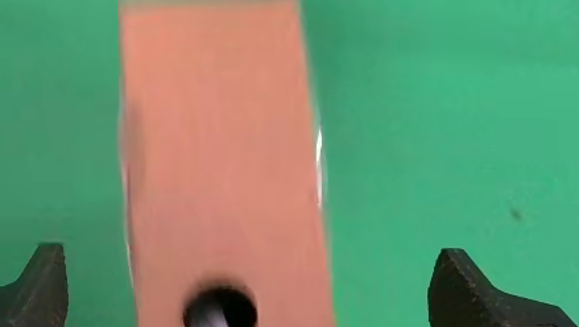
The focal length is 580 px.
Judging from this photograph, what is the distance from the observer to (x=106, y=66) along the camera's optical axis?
513 mm

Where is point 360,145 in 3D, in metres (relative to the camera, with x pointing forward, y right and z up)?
(0.527, 0.061, 0.014)

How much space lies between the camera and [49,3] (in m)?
0.524

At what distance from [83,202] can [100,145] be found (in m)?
0.053

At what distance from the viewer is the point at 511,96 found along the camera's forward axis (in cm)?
55.9

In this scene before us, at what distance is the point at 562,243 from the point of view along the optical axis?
52.6 centimetres

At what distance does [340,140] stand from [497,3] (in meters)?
0.204

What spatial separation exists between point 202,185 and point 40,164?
0.364 m

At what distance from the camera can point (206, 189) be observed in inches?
6.52

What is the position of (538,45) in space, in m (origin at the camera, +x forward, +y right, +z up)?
(0.578, 0.226, 0.106)

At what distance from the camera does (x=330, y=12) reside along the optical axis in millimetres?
561

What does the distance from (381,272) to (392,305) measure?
29 millimetres

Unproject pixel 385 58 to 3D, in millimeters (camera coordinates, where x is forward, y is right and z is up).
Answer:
(554, 85, 94)

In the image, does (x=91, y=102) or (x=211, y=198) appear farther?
(x=91, y=102)

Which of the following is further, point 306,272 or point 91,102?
point 91,102

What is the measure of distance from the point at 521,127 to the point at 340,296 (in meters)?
0.226

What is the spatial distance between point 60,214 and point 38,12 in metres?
0.192

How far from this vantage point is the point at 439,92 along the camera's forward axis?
0.551 meters

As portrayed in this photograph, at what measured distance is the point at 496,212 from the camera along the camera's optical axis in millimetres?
526

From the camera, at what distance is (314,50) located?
54.7 cm
